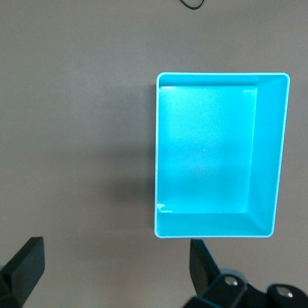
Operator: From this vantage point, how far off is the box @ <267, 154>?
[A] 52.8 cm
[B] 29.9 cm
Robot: A
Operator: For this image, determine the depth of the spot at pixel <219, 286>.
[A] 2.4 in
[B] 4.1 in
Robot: B
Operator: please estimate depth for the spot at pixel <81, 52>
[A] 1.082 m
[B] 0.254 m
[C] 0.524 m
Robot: C
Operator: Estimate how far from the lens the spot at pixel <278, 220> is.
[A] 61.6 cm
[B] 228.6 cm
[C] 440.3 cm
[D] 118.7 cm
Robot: A
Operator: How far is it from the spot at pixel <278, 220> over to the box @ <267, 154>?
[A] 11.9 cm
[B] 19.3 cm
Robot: B
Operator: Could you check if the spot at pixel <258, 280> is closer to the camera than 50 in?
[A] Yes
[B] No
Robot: A
